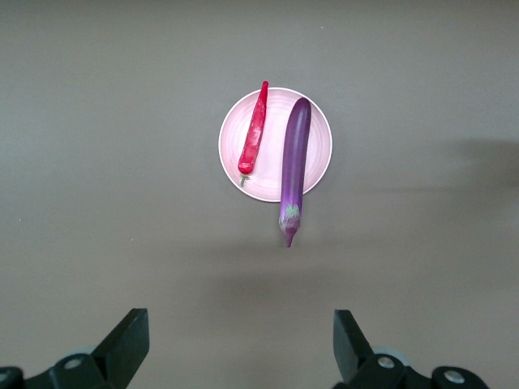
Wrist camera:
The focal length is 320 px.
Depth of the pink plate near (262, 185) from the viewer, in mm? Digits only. 572
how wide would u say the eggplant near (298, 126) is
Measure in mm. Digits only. 38
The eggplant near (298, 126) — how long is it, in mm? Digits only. 248
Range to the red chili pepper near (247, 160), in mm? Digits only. 546
